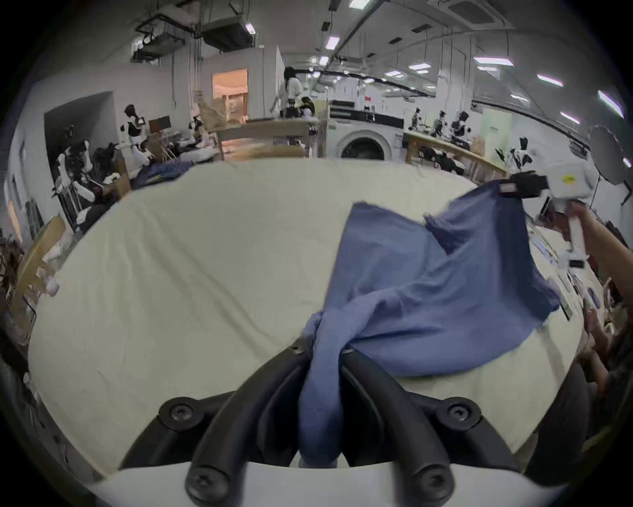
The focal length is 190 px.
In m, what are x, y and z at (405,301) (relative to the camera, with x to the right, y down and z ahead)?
(0.101, 0.054, 0.196)

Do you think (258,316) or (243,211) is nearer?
(258,316)

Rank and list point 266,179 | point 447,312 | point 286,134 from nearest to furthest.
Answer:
point 447,312 < point 266,179 < point 286,134

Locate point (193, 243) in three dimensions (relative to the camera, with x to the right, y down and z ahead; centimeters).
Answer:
(-24.4, -2.2, 31.9)

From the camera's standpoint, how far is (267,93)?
406.9cm

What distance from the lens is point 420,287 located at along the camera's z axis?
21.4cm

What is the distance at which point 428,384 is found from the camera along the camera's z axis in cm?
15.9

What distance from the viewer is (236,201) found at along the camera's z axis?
44.8 centimetres

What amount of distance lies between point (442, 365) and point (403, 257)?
17.3 cm

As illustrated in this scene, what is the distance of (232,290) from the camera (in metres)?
0.25

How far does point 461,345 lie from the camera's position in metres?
0.15

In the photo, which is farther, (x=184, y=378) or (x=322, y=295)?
(x=322, y=295)

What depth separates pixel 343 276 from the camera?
26.9 cm

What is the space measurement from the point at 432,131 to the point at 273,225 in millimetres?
5911

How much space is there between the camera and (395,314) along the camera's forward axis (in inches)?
7.32

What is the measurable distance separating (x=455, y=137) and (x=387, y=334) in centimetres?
254.9

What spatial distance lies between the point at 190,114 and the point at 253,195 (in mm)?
5810

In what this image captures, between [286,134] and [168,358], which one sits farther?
[286,134]

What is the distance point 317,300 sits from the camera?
25.0cm

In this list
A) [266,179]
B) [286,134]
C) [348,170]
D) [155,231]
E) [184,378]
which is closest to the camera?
[184,378]

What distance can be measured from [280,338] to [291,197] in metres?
0.37

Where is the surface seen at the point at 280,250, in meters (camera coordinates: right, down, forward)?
(-0.062, -0.006, 0.318)

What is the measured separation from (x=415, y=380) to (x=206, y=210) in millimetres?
522
